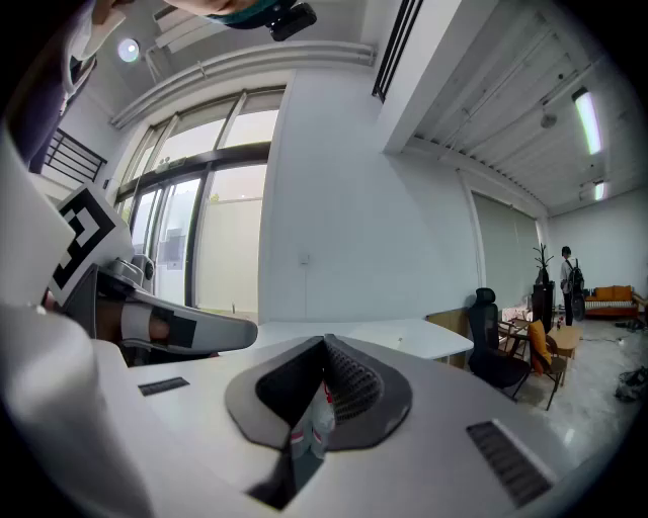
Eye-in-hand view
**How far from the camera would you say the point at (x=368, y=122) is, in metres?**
1.433 m

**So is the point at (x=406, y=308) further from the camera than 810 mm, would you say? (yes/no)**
yes

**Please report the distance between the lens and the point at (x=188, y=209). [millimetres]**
1461 mm

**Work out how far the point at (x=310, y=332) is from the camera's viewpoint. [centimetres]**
85.6 cm

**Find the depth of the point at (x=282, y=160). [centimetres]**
129.3 cm

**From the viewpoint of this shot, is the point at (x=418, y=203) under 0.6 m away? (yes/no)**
no

